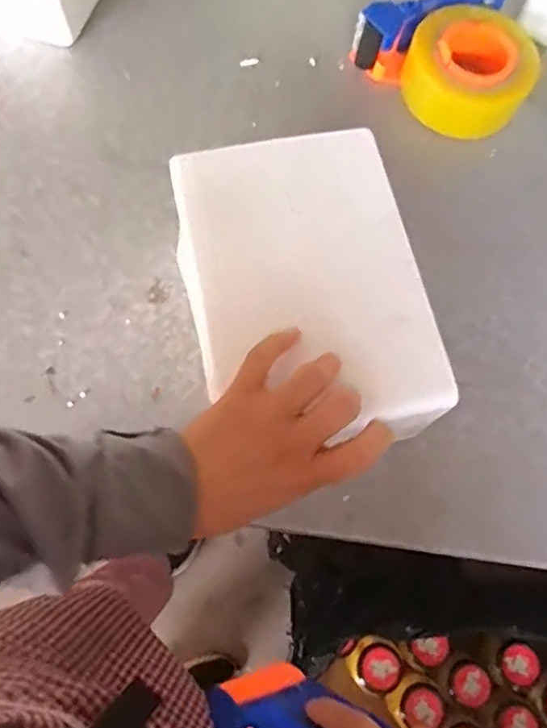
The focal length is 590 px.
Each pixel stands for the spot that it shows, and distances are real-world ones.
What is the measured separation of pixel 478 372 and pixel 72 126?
447mm

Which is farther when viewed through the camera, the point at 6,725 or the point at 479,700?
the point at 479,700

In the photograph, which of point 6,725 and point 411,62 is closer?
point 6,725

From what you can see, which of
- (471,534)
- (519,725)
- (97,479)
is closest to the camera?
(97,479)

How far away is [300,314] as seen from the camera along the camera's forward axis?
0.383 meters

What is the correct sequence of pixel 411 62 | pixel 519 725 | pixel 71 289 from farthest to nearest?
pixel 519 725 > pixel 411 62 > pixel 71 289

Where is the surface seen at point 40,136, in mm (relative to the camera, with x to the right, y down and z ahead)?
(-225, -220, 562)

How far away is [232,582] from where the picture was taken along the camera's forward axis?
119.4 cm

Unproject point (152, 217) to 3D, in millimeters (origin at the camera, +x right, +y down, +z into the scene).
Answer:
(-113, -137, 543)

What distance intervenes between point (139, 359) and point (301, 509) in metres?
0.183

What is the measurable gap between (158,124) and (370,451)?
1.355 ft

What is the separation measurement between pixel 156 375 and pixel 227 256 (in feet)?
0.474

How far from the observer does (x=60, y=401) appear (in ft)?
1.577

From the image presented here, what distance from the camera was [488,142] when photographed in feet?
1.902

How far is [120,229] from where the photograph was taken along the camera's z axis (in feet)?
1.760

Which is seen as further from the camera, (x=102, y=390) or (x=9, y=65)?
(x=9, y=65)

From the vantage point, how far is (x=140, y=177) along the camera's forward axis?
55.8 centimetres

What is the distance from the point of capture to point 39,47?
59.0cm

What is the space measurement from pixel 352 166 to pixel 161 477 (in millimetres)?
257

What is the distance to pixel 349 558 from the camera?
3.100 ft

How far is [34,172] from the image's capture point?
550 mm

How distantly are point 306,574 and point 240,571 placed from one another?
27.7cm

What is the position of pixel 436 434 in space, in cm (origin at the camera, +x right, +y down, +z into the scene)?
(13.3, 5.8, 48.1)
